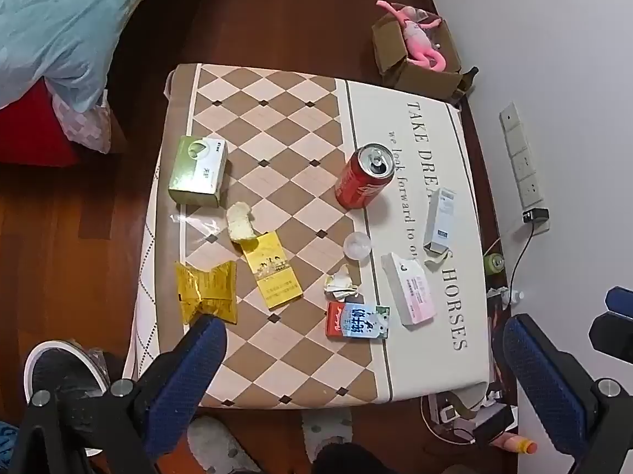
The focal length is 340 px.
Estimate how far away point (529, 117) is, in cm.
93.3
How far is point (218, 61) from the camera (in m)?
1.02
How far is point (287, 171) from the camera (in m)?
0.52
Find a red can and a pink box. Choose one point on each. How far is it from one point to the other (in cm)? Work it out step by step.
Red can: at (364, 178), depth ≈ 43.9 cm
Pink box: at (410, 288), depth ≈ 48.7 cm
Difference across the image ≈ 17.2 cm
Depth difference = 48.7 - 43.9 = 4.8 cm
Total distance = √(difference across the image² + depth difference²) = √(17.2² + 4.8²) = 17.9 cm
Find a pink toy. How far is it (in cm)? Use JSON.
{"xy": [417, 52], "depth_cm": 110.5}
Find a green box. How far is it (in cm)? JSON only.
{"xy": [198, 171], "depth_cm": 41.1}
